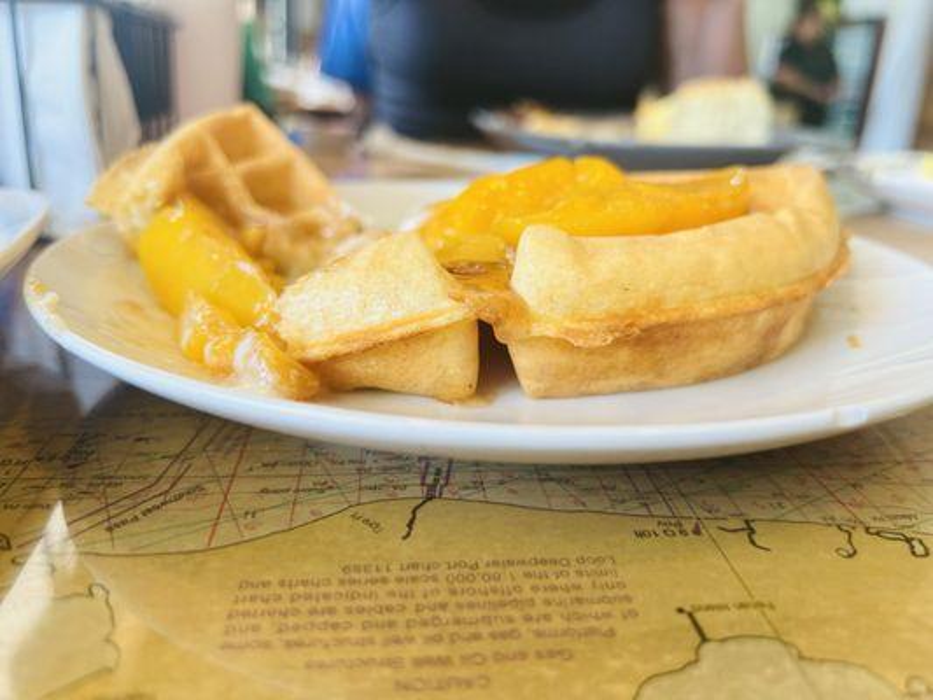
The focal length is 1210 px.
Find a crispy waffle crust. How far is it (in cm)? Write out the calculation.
Location: (671, 296)
Edge pixels: (499, 338), (842, 240)
Span in the image = √((842 − 499)² + (338 − 240)²) = 357 px
Physical span ≈ 8.4 cm
Depth = focal length × physical span / span in the image = 1210 × 8.4 / 357 = 28.5 cm
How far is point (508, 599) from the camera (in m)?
0.235
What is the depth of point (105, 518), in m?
0.253
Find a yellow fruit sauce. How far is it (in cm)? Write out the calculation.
Location: (575, 205)
Edge pixels: (420, 226), (746, 188)
Span in the image = √((746 − 420)² + (226 − 188)²) = 328 px
Physical span ≈ 8.4 cm
Depth = focal length × physical span / span in the image = 1210 × 8.4 / 328 = 31.0 cm
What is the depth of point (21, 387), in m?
0.309
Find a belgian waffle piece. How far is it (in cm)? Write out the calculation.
Location: (235, 189)
Edge pixels: (116, 161), (357, 221)
Span in the image = √((357 − 116)² + (221 − 161)²) = 248 px
Physical span ≈ 7.6 cm
Depth = focal length × physical span / span in the image = 1210 × 7.6 / 248 = 37.1 cm
